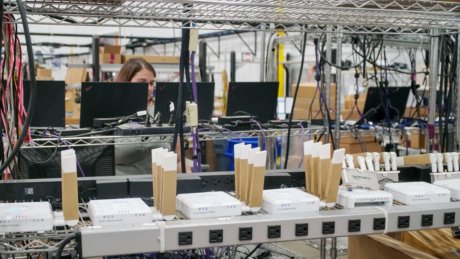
Which is further off, the blue plastic bin at 231,150 or the black cable at 294,98? The blue plastic bin.
how far away is the spot at pixel 409,168 from the camera in this shot
(in cm) No need to be exact. Say it as you would aloud. Two hundred twenty-one centimetres.
What's the z-distance of the spot at pixel 138,77 from the camera? (in cm) No need to be exact. Say it as you would aloud. Three hundred forty-one centimetres.
Give the depth of the spot at pixel 396,198 relative to the camera. (in cm) No need to be exact. Say it as you would aloud. Two hundred centimetres.
Give me the depth of the spot at pixel 340,216. (in cm) No need to be exact. Say it as you would aloud. One hundred eighty-four centimetres.
